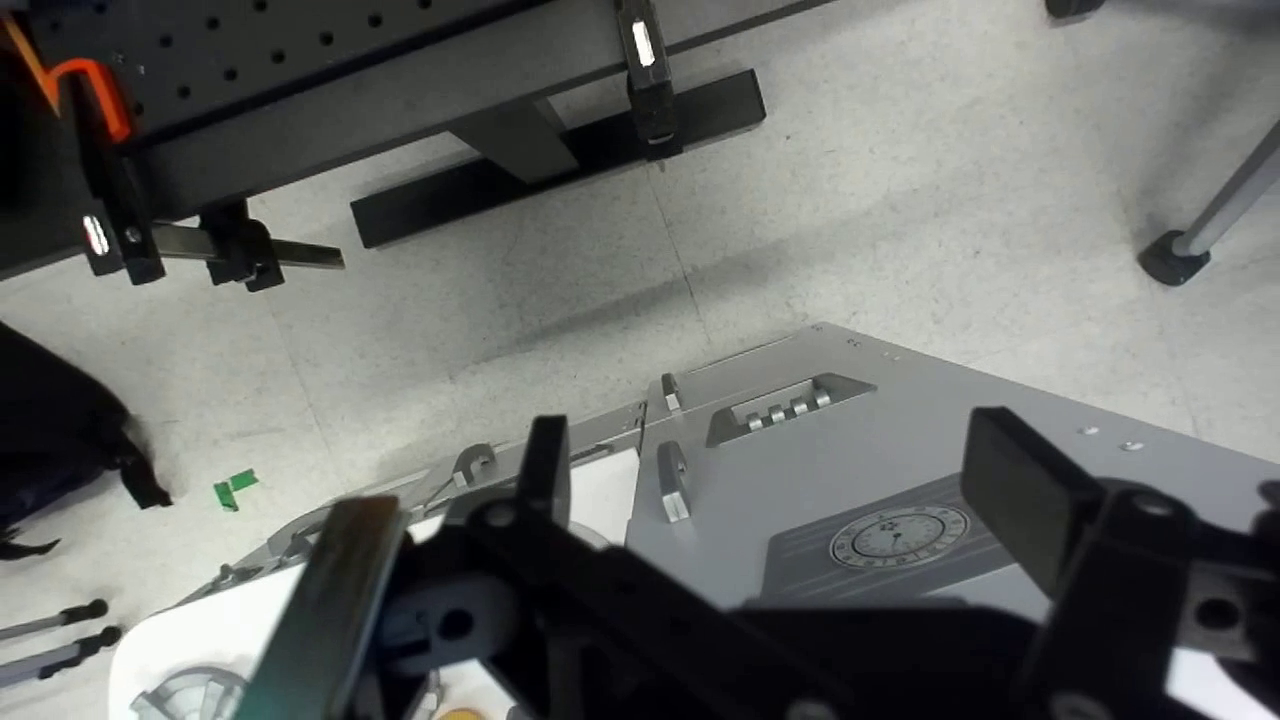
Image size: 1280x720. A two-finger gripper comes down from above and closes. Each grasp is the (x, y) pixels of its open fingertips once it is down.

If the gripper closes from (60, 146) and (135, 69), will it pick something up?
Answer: Yes

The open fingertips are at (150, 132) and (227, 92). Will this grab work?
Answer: No

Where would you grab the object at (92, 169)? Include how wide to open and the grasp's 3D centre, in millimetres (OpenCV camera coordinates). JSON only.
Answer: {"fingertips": [[141, 71], [223, 154]], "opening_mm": 51, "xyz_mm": [-225, -122, 362]}

